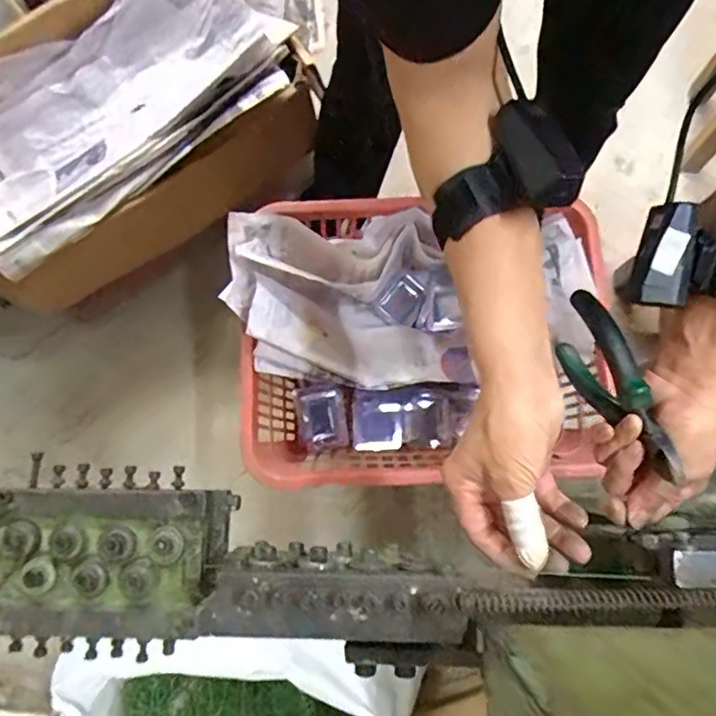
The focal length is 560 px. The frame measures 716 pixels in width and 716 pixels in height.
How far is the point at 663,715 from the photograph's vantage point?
0.581 feet

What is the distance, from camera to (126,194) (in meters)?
0.867

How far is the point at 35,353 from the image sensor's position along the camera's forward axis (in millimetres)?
1205

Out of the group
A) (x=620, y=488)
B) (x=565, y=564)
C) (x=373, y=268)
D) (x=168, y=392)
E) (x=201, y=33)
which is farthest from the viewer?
(x=168, y=392)

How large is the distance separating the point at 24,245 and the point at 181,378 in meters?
0.442

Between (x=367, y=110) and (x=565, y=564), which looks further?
(x=367, y=110)

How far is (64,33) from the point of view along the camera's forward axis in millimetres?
1022

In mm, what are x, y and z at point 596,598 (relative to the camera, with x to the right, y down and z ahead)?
(131, 132, 307)

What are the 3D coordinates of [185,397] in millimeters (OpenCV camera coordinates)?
(-368, 84, 1196)

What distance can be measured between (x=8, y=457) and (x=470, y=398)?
978 millimetres

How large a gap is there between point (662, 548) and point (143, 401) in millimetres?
1032

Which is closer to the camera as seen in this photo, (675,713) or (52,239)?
(675,713)

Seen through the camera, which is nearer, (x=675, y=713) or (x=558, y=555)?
(x=675, y=713)

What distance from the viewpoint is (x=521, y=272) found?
0.361 meters

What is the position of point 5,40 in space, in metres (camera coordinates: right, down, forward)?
(-0.633, -0.570, 1.006)

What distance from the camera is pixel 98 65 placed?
3.476 feet

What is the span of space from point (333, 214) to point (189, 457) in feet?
2.199

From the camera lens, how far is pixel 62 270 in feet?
2.987

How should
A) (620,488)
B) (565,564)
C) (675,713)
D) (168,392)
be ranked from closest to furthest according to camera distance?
(675,713)
(565,564)
(620,488)
(168,392)

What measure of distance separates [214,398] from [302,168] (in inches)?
20.36

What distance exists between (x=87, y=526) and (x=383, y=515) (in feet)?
2.487

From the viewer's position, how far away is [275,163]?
1.016 meters

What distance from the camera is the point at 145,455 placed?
3.827 feet
